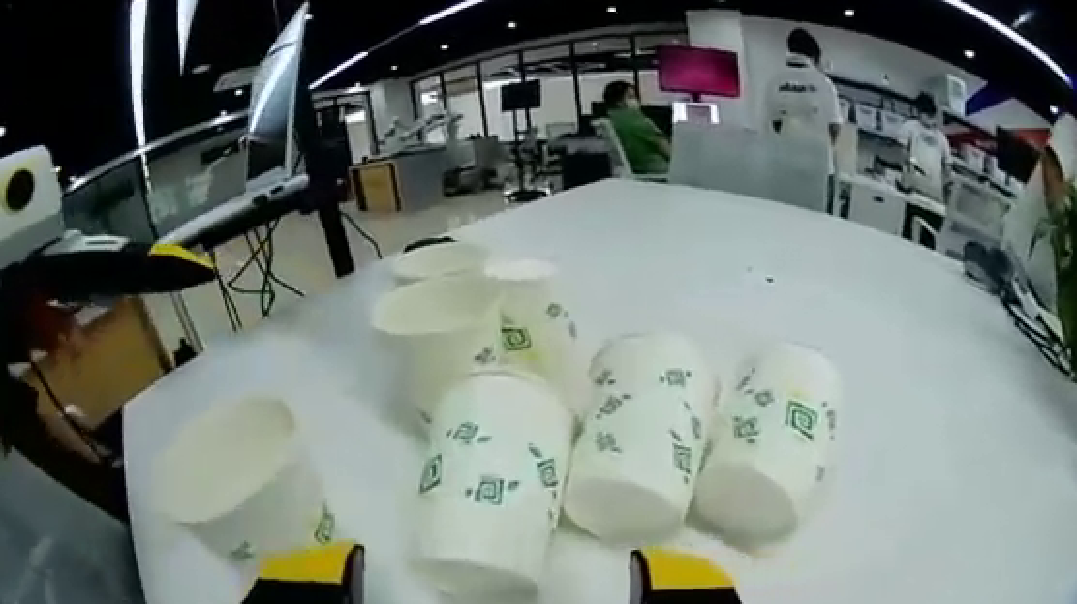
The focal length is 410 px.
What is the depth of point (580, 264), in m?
0.48
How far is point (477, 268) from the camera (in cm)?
25.7
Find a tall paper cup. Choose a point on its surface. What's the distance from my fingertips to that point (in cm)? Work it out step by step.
Where the fingertips would meet: pixel (527, 519), depth: about 12.8 cm
Tall paper cup: pixel (463, 330), depth: about 19.8 cm
Ahead = object depth - fingertip depth = 19.8 - 12.8 = 7.0 cm
Right of the fingertips: about -2.5 cm
Down from the fingertips: about -6.6 cm
Distance = sqrt(ahead^2 + right^2 + down^2) = sqrt(7.0^2 + (-2.5)^2 + (-6.6)^2) = 9.9 cm
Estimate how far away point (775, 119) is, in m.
1.54
